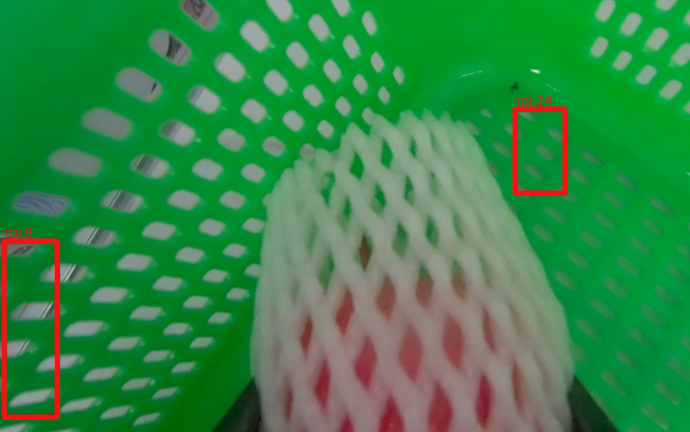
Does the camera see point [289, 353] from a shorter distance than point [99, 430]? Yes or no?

Yes.

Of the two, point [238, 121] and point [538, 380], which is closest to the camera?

Point [538, 380].

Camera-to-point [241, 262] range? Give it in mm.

136 millimeters.

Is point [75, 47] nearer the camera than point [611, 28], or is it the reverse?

Point [75, 47].

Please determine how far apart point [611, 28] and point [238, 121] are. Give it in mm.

98 millimeters.

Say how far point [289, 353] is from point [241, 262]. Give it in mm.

62 millimeters.

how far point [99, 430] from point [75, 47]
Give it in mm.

100 millimeters.

